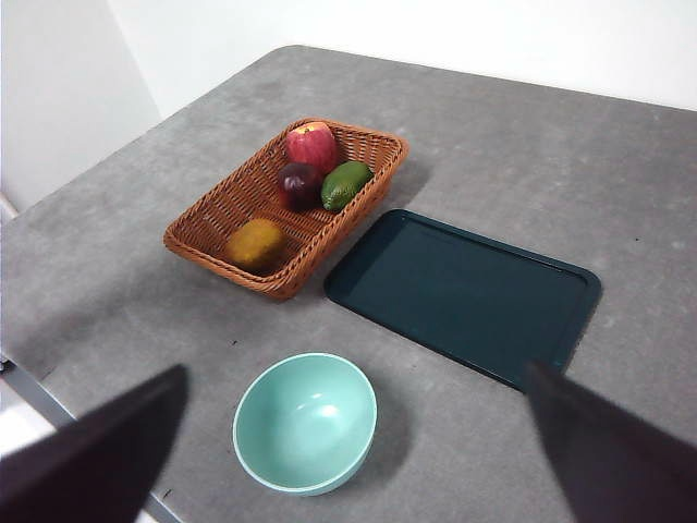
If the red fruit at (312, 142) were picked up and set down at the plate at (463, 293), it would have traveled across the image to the right.
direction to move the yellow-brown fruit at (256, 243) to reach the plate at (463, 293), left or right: right
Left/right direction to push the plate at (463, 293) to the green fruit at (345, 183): left.
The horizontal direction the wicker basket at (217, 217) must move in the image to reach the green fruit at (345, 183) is right.
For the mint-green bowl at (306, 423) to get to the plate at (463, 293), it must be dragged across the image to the right.
